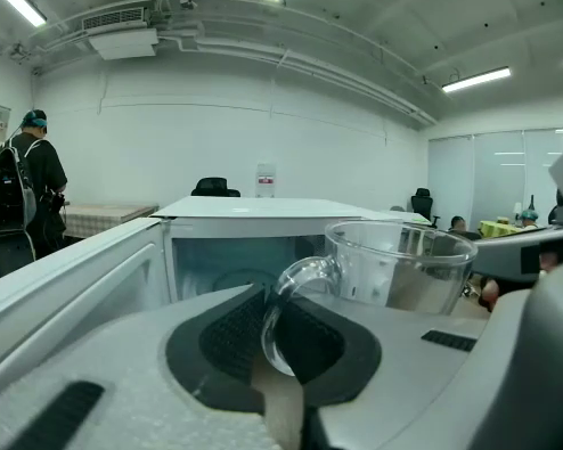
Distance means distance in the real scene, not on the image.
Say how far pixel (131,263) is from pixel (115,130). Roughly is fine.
2.84 meters
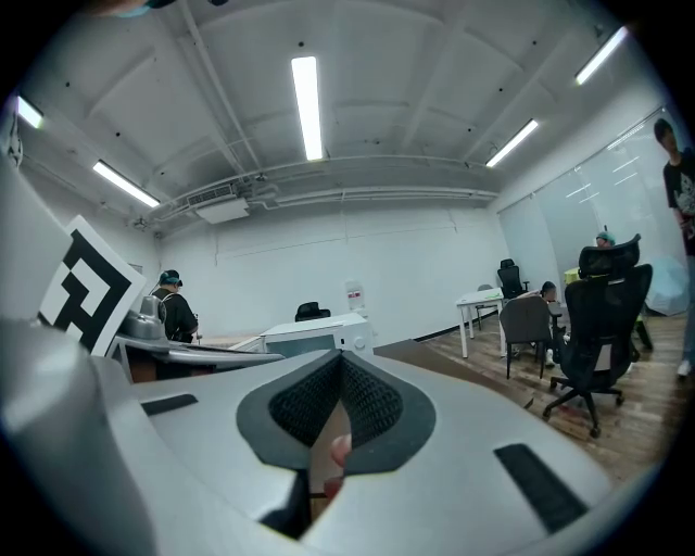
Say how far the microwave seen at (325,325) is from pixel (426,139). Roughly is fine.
3.71 meters
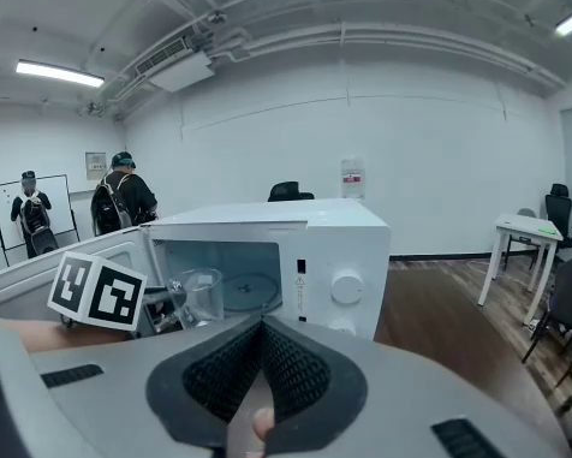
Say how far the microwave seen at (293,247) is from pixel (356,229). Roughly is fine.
0.09 meters
